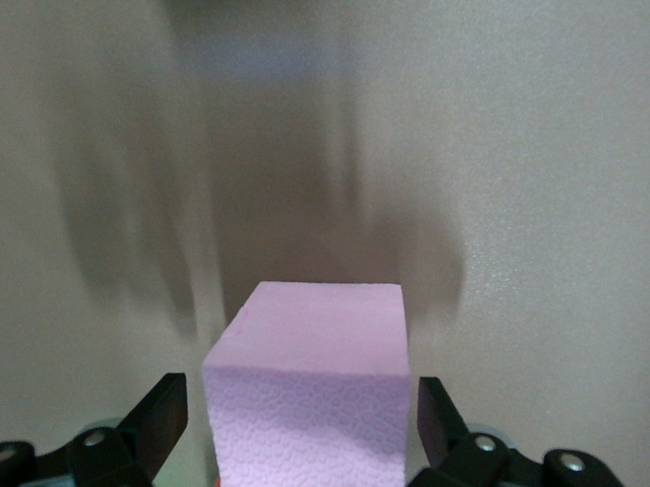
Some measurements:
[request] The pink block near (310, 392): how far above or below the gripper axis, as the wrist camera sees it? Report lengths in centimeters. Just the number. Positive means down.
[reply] -2.8
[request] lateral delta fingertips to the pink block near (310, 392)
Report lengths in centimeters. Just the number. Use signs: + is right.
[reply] 0.6
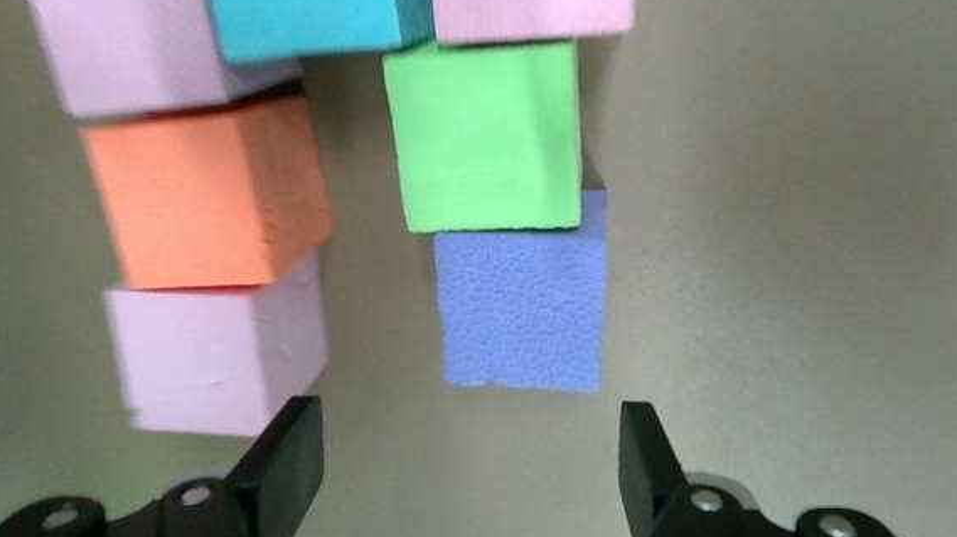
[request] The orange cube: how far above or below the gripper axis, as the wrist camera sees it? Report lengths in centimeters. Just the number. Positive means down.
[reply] -5.9
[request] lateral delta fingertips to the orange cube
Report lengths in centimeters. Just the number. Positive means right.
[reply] -9.5
